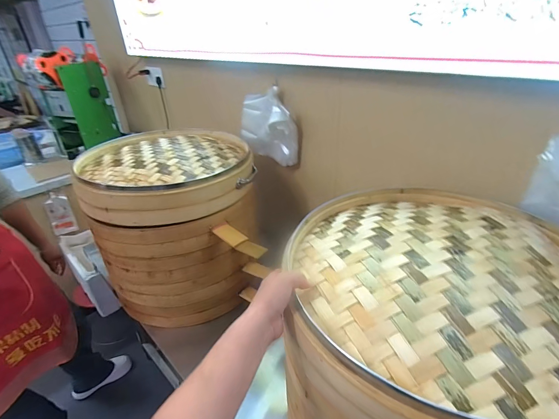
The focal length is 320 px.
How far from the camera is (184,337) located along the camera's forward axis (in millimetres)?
956

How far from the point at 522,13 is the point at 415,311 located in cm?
49.1

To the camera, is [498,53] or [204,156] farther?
[204,156]

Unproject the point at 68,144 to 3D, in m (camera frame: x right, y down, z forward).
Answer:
(-1.346, -0.416, 2.017)

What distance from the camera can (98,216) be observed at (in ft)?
2.64

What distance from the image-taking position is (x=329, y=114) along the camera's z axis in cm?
91.5

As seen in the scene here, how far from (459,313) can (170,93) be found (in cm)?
158.2

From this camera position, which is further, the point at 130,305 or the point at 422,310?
the point at 130,305

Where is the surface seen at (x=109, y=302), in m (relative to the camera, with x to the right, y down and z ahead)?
(-0.899, 0.492, 1.672)

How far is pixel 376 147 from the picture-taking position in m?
0.86

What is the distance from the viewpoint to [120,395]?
1645 mm

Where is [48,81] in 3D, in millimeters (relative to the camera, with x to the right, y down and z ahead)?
(-1240, -685, 1696)

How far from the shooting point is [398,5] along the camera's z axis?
626mm

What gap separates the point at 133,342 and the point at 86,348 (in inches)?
10.98

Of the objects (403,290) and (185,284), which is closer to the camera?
(403,290)

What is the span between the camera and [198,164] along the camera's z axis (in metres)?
0.88

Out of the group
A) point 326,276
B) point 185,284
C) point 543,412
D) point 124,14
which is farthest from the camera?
point 124,14

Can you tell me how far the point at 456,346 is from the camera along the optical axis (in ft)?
1.24

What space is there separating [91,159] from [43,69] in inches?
42.87

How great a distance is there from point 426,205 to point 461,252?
174 mm

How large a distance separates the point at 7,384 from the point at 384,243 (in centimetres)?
124.5

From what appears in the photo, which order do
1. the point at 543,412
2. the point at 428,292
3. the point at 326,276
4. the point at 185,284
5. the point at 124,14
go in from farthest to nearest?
the point at 124,14, the point at 185,284, the point at 326,276, the point at 428,292, the point at 543,412

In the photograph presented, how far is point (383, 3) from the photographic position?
0.65 meters
